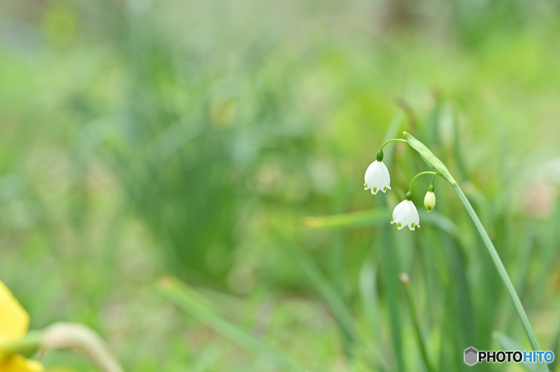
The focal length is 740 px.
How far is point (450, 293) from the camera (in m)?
0.571
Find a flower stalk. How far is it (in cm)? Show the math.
Location: (412, 214)
Endpoints: (381, 145), (540, 348)
Span in pixels = sqrt((540 - 381)^2 + (348 - 145)^2) = 258 px
Physical span ≈ 13.9 cm
Distance = focal length * physical span / span in pixels = 740 * 13.9 / 258 = 39.9 cm
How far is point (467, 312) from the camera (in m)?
0.566
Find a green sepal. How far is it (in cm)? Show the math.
Location: (430, 158)
Endpoints: (403, 132), (455, 183)
Span in pixels = sqrt((455 - 403)^2 + (183 - 132)^2) = 73 px
Physical span ≈ 3.8 cm
Distance = focal length * physical span / span in pixels = 740 * 3.8 / 73 = 38.5 cm
